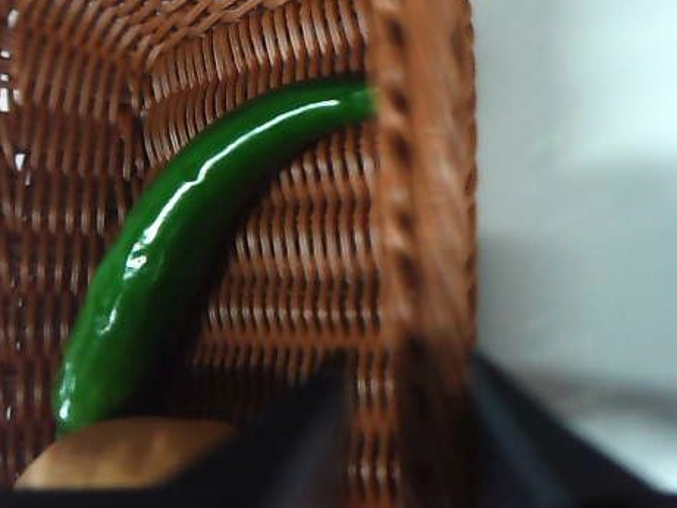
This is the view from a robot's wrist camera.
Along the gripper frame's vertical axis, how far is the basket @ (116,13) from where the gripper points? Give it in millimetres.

Up 60 mm.

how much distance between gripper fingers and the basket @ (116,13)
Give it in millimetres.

About 184 mm.

